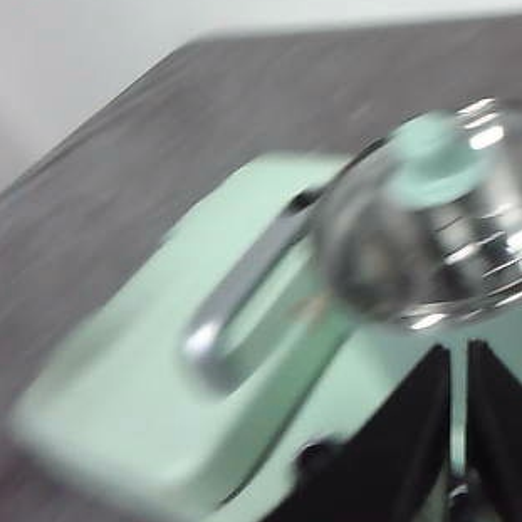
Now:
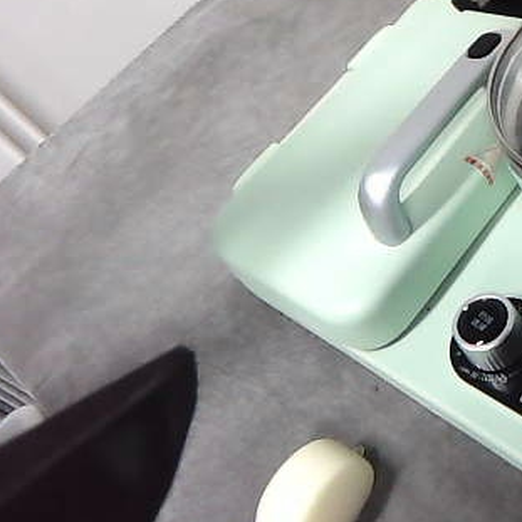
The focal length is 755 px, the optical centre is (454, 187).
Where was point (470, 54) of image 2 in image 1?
[287, 213]
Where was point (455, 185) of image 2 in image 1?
[284, 335]
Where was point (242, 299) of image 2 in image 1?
[48, 496]
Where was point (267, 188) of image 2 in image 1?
[81, 362]
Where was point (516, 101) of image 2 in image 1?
[337, 246]
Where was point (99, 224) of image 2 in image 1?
out of view
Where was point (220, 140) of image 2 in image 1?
[23, 327]
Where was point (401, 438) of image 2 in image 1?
out of view
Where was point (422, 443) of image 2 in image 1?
out of view
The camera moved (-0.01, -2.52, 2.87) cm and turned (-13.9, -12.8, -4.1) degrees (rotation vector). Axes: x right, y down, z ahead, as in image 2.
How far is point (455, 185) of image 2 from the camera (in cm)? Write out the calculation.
Same point in image 1: (284, 335)
Lens distortion: small
Corrected for the turn = (284, 335) rotated by (13.9, 12.8, 4.1) degrees = (454, 142)
Shift in y = 142 − 185 = -43 px
Pixels from centre = 142 − 187 = -45 px
Depth = (focal length × move down − pixels from centre × move ahead) / shift = (755 × (-2.52) − (-45) × 2.87) / (-43) = (-1902.6 − (-129.15)) / (-43) = -1773.45 / (-43) = 41.2 cm
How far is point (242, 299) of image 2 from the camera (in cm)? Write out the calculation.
Same point in image 1: (48, 496)
Lens distortion: small
Corrected for the turn = (48, 496) rotated by (13.9, 12.8, 4.1) degrees = (250, 261)
Shift in y = 261 − 299 = -38 px
Pixels from centre = 261 − 187 = 74 px
Depth = (focal length × move down − pixels from centre × move ahead) / shift = (755 × (-2.52) − 74 × 2.87) / (-38) = (-1902.6 − 212.38) / (-38) = -2114.98 / (-38) = 55.7 cm
